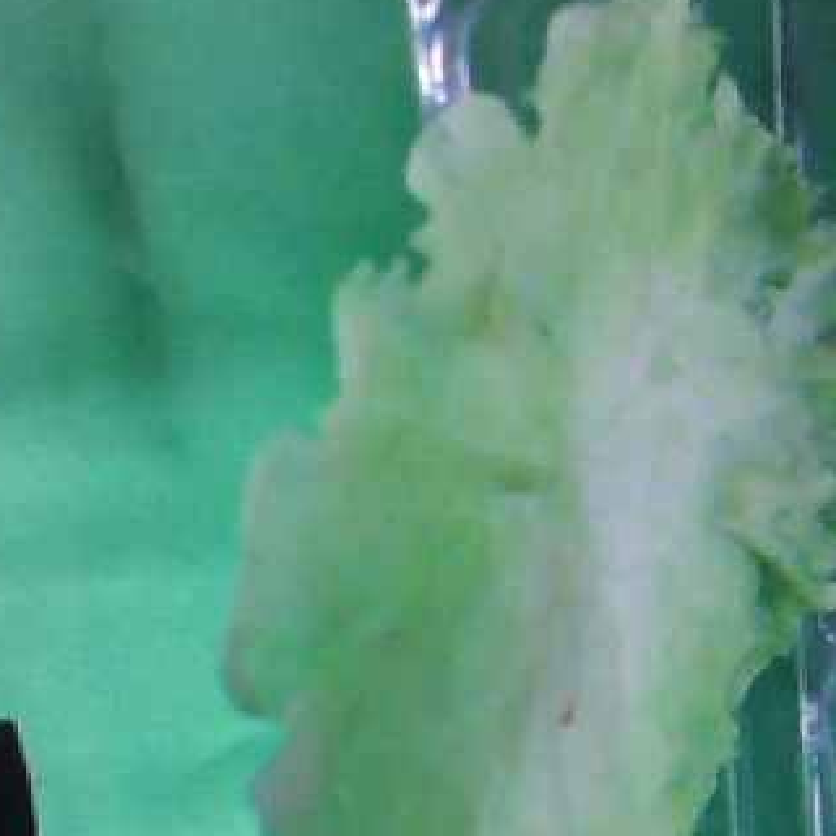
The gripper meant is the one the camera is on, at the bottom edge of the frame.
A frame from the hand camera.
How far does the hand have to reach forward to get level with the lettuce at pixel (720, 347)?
Approximately 54 millimetres.
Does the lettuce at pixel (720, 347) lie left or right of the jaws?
Right.
